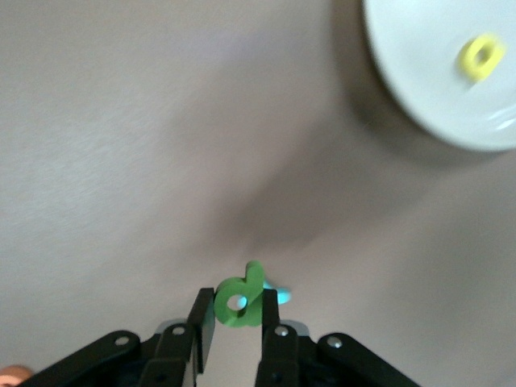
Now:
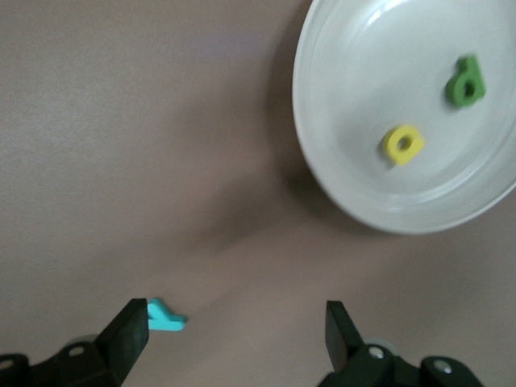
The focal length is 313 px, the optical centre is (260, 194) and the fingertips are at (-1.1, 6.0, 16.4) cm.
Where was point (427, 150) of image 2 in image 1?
[508, 58]
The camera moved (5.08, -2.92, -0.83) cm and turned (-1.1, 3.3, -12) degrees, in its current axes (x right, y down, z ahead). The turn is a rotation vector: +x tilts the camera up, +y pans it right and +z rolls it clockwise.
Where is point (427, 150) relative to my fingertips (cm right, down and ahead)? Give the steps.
Same point in image 1: (508, 58)
Lens distortion: small
Corrected for the turn = (508, 58) rotated by (1.1, -3.3, 12) degrees = (504, 108)
Shift in x = 504 − 427 = 77 px
Pixels from centre = 504 − 260 = 244 px
Depth = (focal length × move right − pixels from centre × move ahead) / shift = (313 × 5.08 − 244 × (-0.83)) / 77 = (1590.04 − (-202.52)) / 77 = 1792.56 / 77 = 23.3 cm
Right of the camera = (x − centre x) × depth / focal length = (427 − 260) × 23.3 / 313 = 12.4 cm
Down from the camera = (y − centre y) × depth / focal length = (150 − 194) × 23.3 / 313 = -3.3 cm
Offset = (right, down, depth) − fingertips = (12.4, -3.3, 23.3) − (-1.1, 6.0, 16.4) = (13.5, -9.3, 6.9) cm
If I closed now, would that point be between the fingertips? no
